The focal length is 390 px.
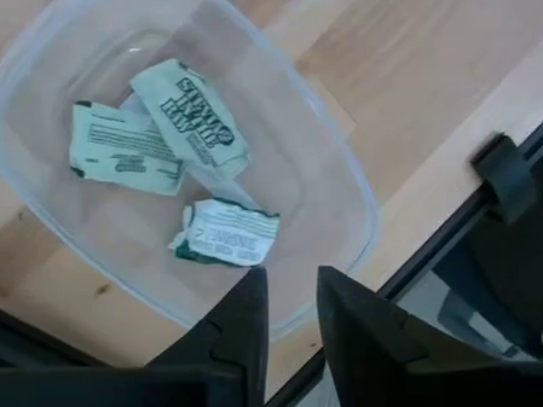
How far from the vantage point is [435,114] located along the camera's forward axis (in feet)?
0.692

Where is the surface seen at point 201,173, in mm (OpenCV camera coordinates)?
(-32, -14, 175)

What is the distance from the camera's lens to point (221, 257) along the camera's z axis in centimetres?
18.6

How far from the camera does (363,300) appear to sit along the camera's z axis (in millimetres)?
83

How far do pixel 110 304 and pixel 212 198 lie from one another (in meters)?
0.075

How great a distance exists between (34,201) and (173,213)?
5.9 cm

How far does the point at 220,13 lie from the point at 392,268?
0.169 meters

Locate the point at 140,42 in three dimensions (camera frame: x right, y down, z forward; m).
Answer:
(-0.052, -0.064, 0.155)

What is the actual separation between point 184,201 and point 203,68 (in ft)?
0.197

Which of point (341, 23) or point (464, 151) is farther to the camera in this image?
point (464, 151)

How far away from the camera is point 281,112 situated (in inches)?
7.24

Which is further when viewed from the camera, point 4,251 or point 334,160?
point 334,160

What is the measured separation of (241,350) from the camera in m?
0.062

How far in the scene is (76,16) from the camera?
0.145 metres

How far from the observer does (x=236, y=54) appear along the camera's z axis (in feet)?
0.554

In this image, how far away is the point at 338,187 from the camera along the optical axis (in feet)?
0.680

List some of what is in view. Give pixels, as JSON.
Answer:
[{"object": "clear bin", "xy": [346, 213]}]
